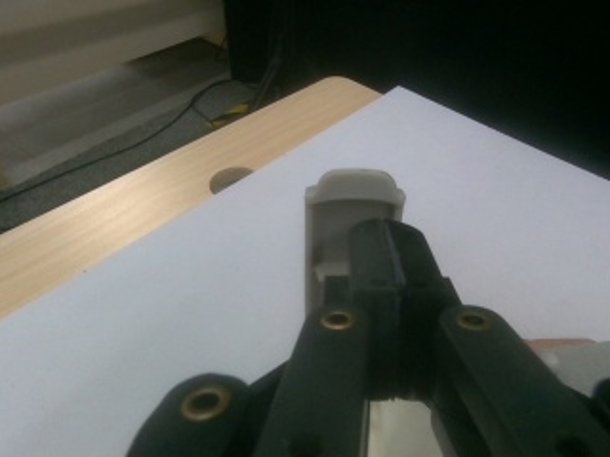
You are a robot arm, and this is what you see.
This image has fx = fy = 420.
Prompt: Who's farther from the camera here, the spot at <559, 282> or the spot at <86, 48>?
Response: Farther: the spot at <86, 48>

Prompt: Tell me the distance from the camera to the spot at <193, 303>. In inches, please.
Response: The spot at <193, 303> sits about 11.7 in away.

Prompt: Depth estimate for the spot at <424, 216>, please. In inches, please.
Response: It's roughly 14.1 in from the lens.

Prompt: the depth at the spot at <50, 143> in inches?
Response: It's 59.1 in away.

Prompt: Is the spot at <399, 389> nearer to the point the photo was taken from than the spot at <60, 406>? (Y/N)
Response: Y

